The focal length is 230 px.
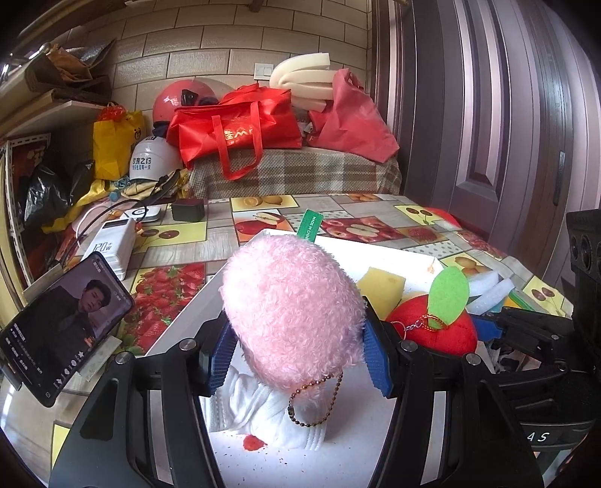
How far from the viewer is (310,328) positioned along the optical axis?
8.0 centimetres

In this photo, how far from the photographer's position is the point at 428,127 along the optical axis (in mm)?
731

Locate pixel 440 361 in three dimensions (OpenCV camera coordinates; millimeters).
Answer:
(54, 44, 67)

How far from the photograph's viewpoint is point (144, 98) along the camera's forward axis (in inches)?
26.84

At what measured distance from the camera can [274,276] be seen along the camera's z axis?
84 mm

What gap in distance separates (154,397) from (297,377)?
0.420ft

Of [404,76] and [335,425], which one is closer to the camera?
[335,425]

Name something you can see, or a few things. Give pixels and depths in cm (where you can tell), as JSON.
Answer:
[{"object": "white tray", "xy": [187, 319]}, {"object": "pink plush", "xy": [293, 307], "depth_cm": 8.0}]

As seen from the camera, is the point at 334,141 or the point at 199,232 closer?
the point at 199,232

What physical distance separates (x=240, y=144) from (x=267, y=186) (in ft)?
0.522

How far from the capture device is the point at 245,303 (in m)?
0.083

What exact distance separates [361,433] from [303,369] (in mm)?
100

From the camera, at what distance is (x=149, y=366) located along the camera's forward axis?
0.202 feet

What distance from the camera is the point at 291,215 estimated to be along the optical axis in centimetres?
49.5

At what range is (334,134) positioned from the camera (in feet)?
2.294

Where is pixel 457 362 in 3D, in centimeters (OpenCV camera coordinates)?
(6.1, 4.4, 6.4)

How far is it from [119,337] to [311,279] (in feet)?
0.690

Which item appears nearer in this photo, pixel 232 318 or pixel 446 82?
pixel 232 318
